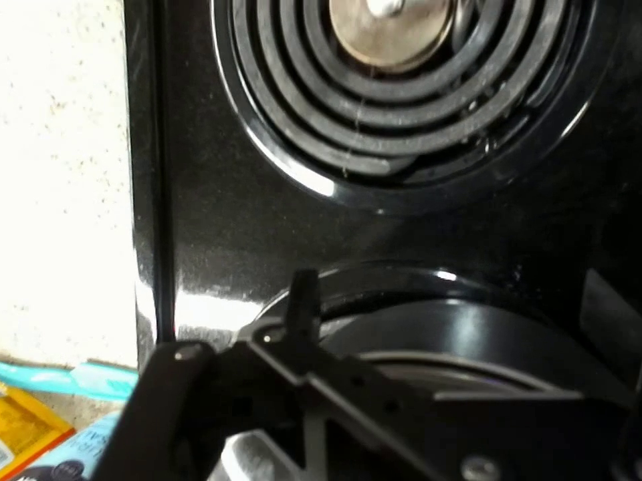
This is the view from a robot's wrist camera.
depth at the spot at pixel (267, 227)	11 in.
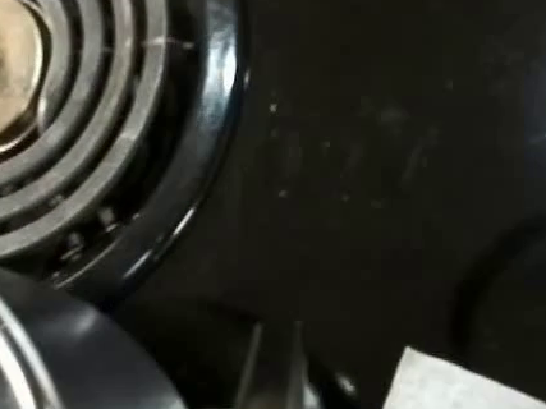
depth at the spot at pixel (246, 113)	12 in.
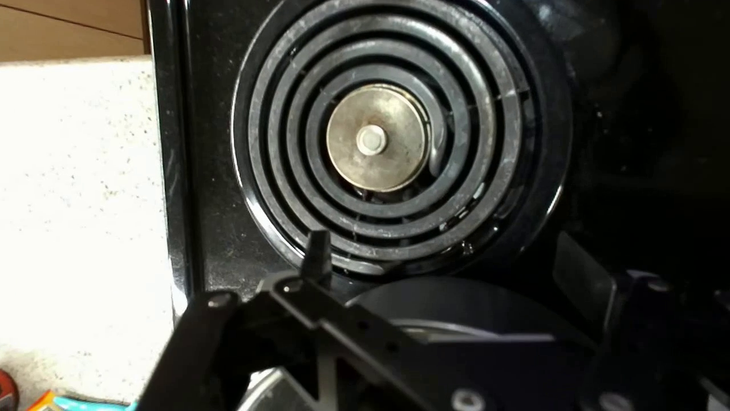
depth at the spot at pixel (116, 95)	13 in.
